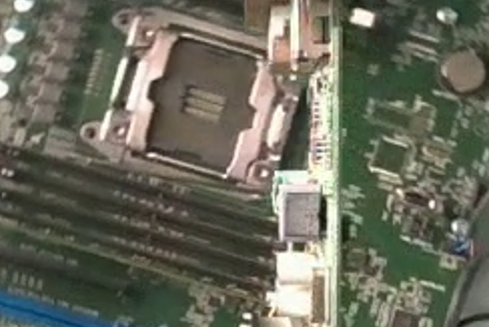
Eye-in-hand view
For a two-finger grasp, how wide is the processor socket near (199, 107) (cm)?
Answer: Around 8.4 centimeters across.
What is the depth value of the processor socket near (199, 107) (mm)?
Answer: It's roughly 373 millimeters from the lens.
